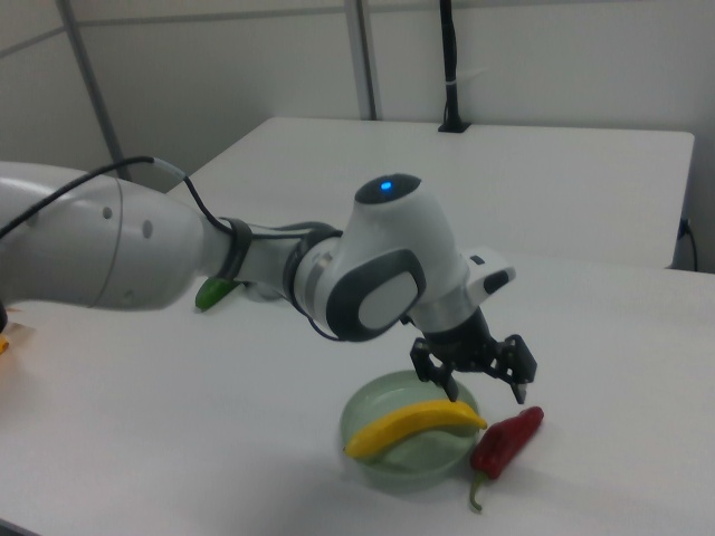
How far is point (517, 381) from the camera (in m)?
0.819
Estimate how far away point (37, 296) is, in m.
0.517
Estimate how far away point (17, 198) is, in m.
0.486
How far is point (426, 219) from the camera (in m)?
0.681
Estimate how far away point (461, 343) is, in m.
0.774
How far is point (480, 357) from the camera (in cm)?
81.2
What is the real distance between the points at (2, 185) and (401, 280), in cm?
35.7
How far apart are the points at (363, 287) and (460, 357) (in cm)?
19.3
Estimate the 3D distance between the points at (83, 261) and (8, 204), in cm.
6.4
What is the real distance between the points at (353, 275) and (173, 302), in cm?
17.5
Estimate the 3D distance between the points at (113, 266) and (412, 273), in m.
0.289
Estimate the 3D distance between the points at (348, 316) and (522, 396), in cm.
30.3
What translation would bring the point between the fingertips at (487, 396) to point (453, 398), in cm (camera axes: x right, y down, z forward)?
-4.3, 0.4, 1.1
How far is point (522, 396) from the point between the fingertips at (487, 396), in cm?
5.2
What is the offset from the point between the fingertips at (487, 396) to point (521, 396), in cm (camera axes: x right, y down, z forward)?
3.4, -0.7, -3.9
